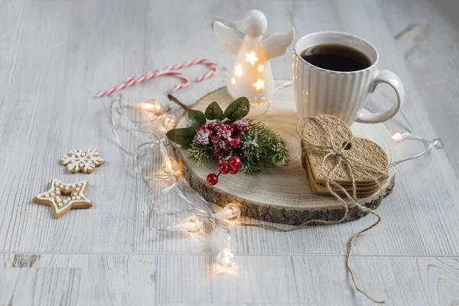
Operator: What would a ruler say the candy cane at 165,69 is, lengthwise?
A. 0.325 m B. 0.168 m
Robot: B. 0.168 m
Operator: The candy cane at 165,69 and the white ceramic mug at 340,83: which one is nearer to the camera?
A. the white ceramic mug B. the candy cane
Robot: A. the white ceramic mug
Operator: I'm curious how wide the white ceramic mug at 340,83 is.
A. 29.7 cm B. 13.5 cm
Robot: B. 13.5 cm
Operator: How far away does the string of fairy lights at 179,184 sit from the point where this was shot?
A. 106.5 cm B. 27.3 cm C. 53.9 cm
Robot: A. 106.5 cm
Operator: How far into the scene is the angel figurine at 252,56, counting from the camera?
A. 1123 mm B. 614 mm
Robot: A. 1123 mm
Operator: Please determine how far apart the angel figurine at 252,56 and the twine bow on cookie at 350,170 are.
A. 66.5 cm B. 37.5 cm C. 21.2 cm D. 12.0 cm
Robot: C. 21.2 cm
